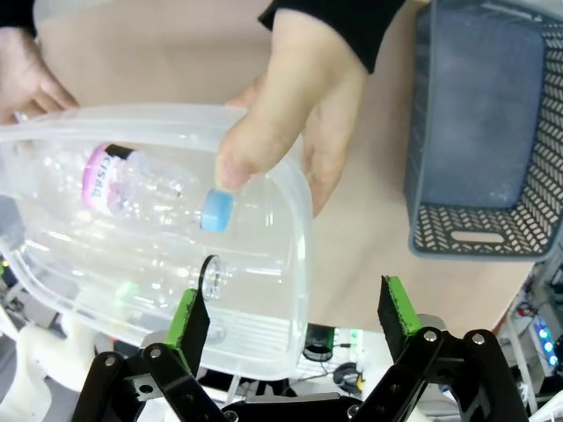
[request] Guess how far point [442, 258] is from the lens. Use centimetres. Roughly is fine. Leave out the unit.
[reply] 36
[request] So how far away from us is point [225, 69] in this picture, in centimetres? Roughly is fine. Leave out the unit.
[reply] 40
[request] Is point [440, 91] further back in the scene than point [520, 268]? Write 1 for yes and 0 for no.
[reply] 0
